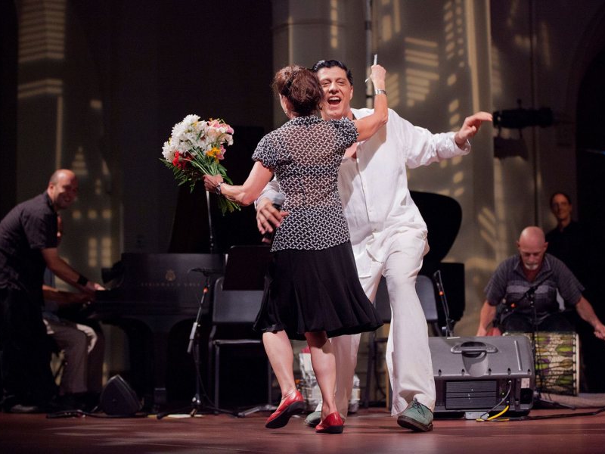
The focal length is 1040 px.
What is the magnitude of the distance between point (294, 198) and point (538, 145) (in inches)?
265

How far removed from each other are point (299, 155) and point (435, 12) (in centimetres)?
493

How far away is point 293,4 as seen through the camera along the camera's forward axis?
332 inches

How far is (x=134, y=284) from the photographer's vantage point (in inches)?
267

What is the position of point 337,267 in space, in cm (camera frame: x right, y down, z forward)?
(14, 16, 415)

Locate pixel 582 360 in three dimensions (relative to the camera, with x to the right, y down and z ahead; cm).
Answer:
(237, 113, 883)

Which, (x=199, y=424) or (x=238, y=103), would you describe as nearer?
(x=199, y=424)

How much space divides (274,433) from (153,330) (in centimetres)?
252

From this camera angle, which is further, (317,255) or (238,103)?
(238,103)

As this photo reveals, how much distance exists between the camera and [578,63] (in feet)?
35.1

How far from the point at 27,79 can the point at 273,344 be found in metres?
6.50

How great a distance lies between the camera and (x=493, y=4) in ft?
34.1

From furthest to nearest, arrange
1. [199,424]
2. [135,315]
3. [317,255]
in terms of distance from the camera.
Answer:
1. [135,315]
2. [199,424]
3. [317,255]

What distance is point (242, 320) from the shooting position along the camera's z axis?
677cm

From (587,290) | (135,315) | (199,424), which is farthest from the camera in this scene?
(587,290)

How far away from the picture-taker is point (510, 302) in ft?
22.7

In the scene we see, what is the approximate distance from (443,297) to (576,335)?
1149 mm

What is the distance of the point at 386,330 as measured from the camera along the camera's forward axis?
8286mm

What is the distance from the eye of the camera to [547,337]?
6742 millimetres

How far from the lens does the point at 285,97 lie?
4.29m

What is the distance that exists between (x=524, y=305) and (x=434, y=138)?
2512 mm

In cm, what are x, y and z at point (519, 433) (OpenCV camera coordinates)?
(86, 81, 413)
